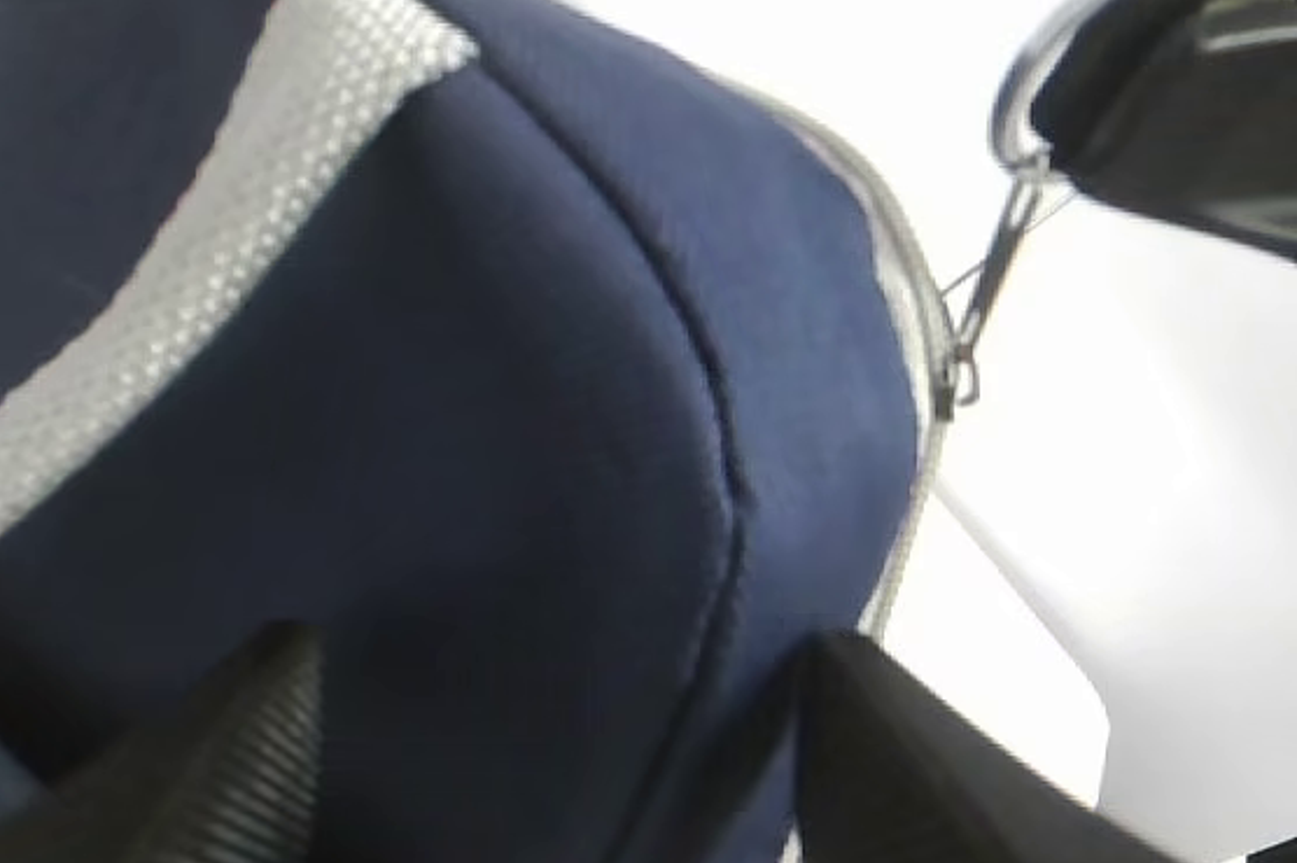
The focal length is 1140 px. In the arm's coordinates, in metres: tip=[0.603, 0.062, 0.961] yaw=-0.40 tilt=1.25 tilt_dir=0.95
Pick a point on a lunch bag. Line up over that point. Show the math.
Lunch bag: at (507, 381)
Going straight down, the gripper lands at: (572, 739)
Offset right in the image: about -0.025 m
Offset up in the image: about 0.018 m
Image right, in the arm's axes = (cos(yaw), sin(yaw)) = (cos(-0.40), sin(-0.40)) = (0.921, -0.389)
Image up, in the arm's axes = (-sin(yaw), cos(yaw)) = (0.389, 0.921)
Move = offset right * image right + offset up * image up = -0.025 * (0.921, -0.389) + 0.018 * (0.389, 0.921) = (-0.016, 0.026) m
New position = tip + move = (0.603, 0.062) + (-0.016, 0.026) = (0.587, 0.088) m
Length of the move = sqrt((-0.016)^2 + 0.026^2) = 0.031 m
Lined up to begin with (within 0.02 m)? 0.031 >= 0.02, so no
